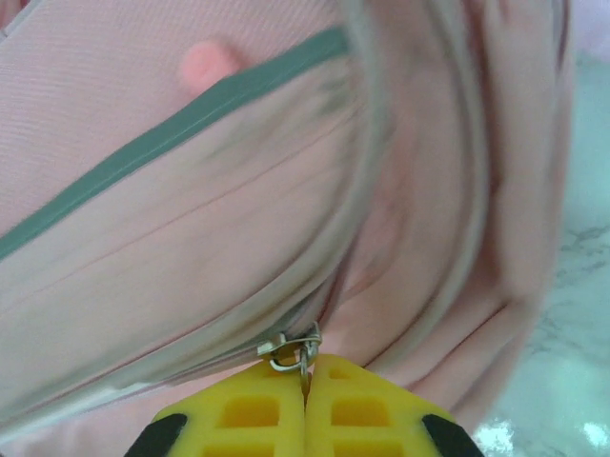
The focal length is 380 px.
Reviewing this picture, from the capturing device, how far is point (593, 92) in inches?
6.91

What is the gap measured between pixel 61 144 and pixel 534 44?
8.86 inches

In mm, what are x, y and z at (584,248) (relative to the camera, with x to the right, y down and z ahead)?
(134, 8, 177)

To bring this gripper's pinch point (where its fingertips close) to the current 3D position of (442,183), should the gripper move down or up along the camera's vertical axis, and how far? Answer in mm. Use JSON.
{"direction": "up", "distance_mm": 58}

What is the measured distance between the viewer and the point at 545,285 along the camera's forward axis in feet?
0.574

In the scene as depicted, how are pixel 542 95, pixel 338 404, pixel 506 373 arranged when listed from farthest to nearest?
pixel 506 373
pixel 542 95
pixel 338 404

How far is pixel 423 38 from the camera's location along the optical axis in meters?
0.162

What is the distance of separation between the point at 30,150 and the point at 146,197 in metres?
0.069

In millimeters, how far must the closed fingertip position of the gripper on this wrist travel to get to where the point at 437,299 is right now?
95

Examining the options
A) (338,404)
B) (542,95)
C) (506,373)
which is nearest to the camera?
(338,404)

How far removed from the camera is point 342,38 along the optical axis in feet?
0.546

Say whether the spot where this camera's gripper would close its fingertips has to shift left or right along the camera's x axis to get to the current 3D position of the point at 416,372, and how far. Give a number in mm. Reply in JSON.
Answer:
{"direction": "right", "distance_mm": 52}

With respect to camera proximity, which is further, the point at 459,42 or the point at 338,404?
the point at 459,42

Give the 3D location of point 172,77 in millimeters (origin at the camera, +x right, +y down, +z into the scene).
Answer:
(-64, -75, 181)

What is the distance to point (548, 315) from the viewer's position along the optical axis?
0.598 ft

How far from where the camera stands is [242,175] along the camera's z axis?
177 mm

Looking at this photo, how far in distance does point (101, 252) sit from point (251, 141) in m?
0.095

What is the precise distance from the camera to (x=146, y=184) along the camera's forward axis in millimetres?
184

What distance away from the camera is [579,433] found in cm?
17.8

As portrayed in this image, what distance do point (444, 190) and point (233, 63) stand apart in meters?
0.114

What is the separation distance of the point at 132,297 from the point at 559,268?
0.209 m

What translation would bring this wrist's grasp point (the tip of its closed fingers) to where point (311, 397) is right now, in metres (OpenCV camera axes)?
(0.001, -0.005, -0.023)

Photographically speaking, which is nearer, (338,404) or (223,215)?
(338,404)

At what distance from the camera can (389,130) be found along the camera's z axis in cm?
17.0

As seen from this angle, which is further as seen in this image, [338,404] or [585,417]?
[585,417]

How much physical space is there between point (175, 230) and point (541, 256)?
0.562ft

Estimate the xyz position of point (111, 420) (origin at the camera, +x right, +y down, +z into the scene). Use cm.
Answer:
(-12.2, 11.9, 23.5)
